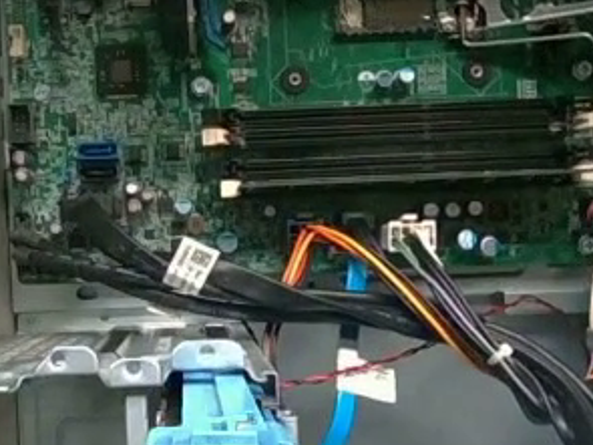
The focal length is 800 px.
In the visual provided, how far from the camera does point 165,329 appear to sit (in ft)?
0.921

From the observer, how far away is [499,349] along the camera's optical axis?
0.936 ft

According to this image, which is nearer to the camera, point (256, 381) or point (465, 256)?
point (256, 381)

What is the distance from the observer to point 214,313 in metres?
0.274

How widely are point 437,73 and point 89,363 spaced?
21.4 centimetres

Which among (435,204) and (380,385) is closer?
(380,385)

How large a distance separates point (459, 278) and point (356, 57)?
0.103m

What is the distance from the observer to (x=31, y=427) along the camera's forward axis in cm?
33.2

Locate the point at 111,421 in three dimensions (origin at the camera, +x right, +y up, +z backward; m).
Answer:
(-0.080, -0.087, -0.337)

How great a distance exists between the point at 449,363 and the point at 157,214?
144mm

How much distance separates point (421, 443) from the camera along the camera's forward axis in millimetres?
359

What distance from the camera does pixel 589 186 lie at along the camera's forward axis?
0.347m

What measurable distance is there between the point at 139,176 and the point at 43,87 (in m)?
0.054

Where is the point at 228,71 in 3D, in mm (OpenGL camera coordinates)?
(-29, 62, -334)

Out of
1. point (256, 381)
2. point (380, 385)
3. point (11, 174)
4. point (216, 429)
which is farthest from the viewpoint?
point (11, 174)

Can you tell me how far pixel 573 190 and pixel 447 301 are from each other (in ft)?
0.310

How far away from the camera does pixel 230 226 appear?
1.086ft

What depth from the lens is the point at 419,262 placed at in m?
0.303

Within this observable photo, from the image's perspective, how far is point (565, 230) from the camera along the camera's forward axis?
35.1 centimetres

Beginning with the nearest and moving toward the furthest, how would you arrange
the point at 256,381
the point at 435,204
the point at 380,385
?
the point at 256,381 < the point at 380,385 < the point at 435,204

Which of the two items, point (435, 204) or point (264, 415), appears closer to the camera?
point (264, 415)

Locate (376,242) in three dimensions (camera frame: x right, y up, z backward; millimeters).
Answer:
(29, -8, -302)

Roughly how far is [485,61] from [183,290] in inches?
6.54
